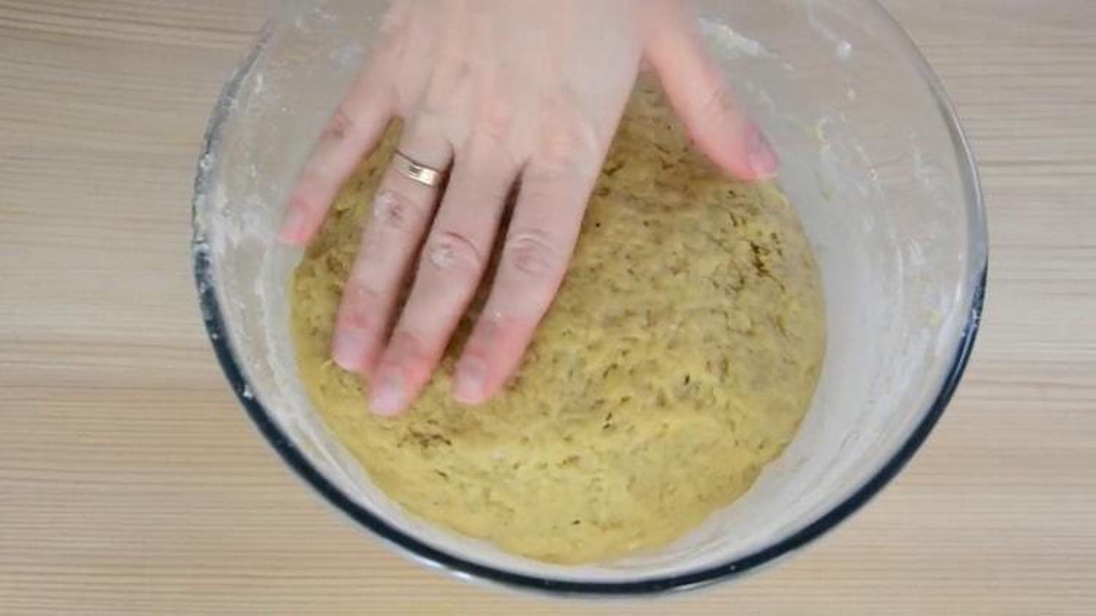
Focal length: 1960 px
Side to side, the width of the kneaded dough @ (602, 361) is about 15.0 cm.
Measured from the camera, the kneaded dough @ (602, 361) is 58.5 cm away.
